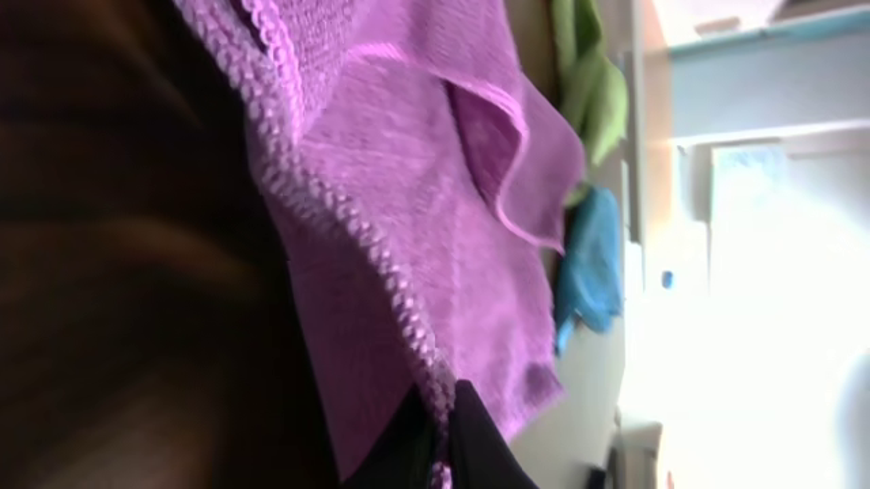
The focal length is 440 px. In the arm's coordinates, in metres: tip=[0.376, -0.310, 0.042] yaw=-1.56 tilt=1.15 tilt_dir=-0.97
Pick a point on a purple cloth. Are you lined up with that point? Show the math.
Purple cloth: pixel (418, 154)
Where the gripper would land if it went straight down: (270, 374)
Error right in the image ≈ 0.064 m
Error up in the image ≈ 0.076 m
Image right, in the arm's axes = (cos(yaw), sin(yaw)) = (cos(-1.56), sin(-1.56)) = (0.011, -1.000)
Image up, in the arm's axes = (-sin(yaw), cos(yaw)) = (1.000, 0.011)
Move = error right * image right + error up * image up = 0.064 * (0.011, -1.000) + 0.076 * (1.000, 0.011) = (0.077, -0.063) m
Target = tip + move = (0.376, -0.310) + (0.077, -0.063) = (0.453, -0.373) m
Distance to move = sqrt(0.077^2 + (-0.063)^2) = 0.099 m
Lined up (within 0.02 m)? 0.099 >= 0.02, so no
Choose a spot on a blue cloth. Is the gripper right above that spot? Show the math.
Blue cloth: pixel (590, 277)
Where the gripper would land if it went straight down: (270, 374)
Error right in the image ≈ 0.330 m
Error up in the image ≈ 0.029 m
Image right, in the arm's axes = (cos(yaw), sin(yaw)) = (cos(-1.56), sin(-1.56)) = (0.011, -1.000)
Image up, in the arm's axes = (-sin(yaw), cos(yaw)) = (1.000, 0.011)
Move = error right * image right + error up * image up = 0.330 * (0.011, -1.000) + 0.029 * (1.000, 0.011) = (0.033, -0.330) m
Target = tip + move = (0.376, -0.310) + (0.033, -0.330) = (0.409, -0.640) m
Distance to move = sqrt(0.033^2 + (-0.330)^2) = 0.332 m
Lined up (within 0.02 m)? 0.332 >= 0.02, so no
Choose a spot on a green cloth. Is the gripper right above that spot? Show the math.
Green cloth: pixel (593, 101)
Where the gripper would land if it went straight down: (270, 374)
Error right in the image ≈ 0.310 m
Error up in the image ≈ 0.185 m
Image right, in the arm's axes = (cos(yaw), sin(yaw)) = (cos(-1.56), sin(-1.56)) = (0.011, -1.000)
Image up, in the arm's axes = (-sin(yaw), cos(yaw)) = (1.000, 0.011)
Move = error right * image right + error up * image up = 0.310 * (0.011, -1.000) + 0.185 * (1.000, 0.011) = (0.188, -0.308) m
Target = tip + move = (0.376, -0.310) + (0.188, -0.308) = (0.564, -0.618) m
Distance to move = sqrt(0.188^2 + (-0.308)^2) = 0.361 m
Lined up (within 0.02 m)? 0.361 >= 0.02, so no
